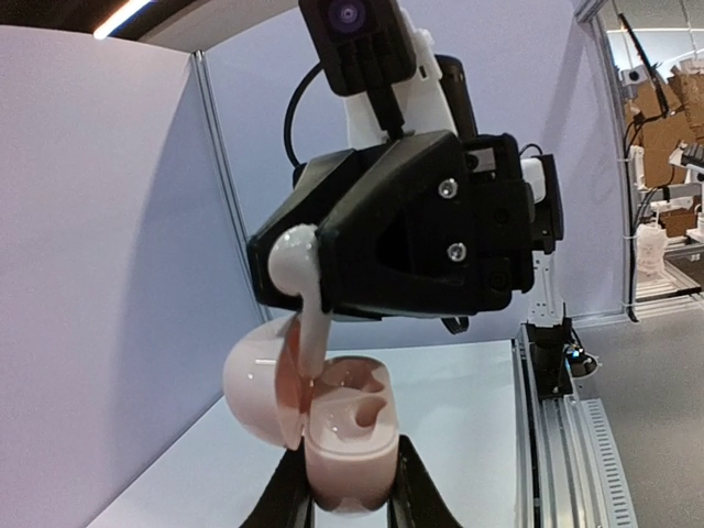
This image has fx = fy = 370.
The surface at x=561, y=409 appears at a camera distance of 55 centimeters.
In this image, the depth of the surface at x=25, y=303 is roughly 47 centimeters.
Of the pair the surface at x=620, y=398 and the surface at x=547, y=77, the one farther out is the surface at x=547, y=77.
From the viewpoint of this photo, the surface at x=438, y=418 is 64 centimeters away.
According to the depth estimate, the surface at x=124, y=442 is 60 centimeters from the camera.
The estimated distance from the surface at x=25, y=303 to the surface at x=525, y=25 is 113 centimeters.
